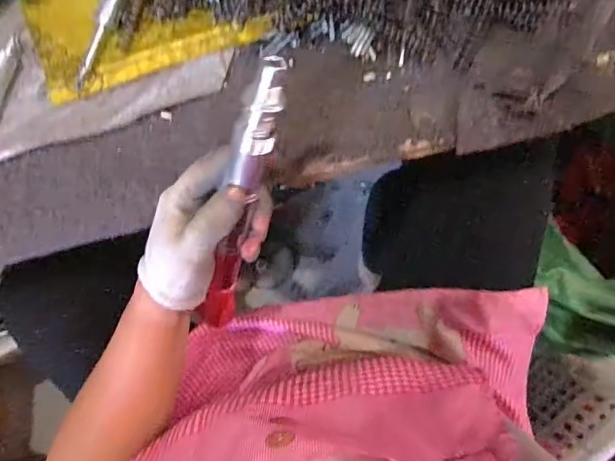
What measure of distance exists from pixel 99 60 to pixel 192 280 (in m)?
0.197

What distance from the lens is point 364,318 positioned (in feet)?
1.860

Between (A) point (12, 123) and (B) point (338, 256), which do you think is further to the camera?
(B) point (338, 256)

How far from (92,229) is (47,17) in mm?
180

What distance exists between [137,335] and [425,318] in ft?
1.003

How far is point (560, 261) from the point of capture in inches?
25.11

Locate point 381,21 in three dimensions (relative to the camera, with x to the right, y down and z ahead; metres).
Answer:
(0.057, -0.160, 0.386)

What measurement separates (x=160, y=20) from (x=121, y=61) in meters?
0.045

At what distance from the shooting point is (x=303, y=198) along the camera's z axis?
3.146ft

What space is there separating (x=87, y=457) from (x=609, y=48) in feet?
1.649

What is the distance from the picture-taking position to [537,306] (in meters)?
0.546

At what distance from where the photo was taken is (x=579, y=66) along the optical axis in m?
0.377

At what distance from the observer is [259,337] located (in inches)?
22.65

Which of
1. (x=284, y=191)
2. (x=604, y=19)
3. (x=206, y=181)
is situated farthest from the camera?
(x=284, y=191)

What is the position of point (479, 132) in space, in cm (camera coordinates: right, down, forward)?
(13.1, -7.5, 38.8)

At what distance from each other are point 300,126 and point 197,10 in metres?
0.121

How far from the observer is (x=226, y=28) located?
391 mm

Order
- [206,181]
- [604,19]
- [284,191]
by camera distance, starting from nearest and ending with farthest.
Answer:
[206,181] → [604,19] → [284,191]

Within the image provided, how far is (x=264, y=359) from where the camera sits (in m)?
0.558

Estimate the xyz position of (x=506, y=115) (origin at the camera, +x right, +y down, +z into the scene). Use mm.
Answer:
(150, -87, 382)

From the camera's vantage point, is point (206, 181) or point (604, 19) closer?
point (206, 181)

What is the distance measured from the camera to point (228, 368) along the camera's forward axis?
556 millimetres
